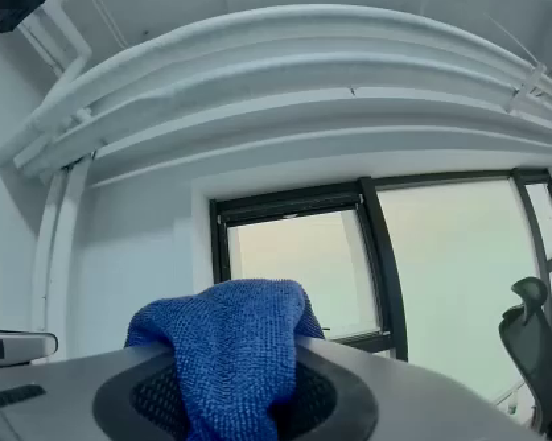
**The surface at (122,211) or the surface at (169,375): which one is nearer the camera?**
The surface at (169,375)

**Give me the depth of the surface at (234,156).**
Approximately 93.4 cm

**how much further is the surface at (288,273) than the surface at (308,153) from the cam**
Approximately 18.2 cm

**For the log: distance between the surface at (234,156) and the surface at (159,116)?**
Approximately 38.8 cm

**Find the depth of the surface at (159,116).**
Approximately 69.2 cm

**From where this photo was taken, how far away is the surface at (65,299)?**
Approximately 55.6 cm

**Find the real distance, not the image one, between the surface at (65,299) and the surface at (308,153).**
Approximately 133.2 cm

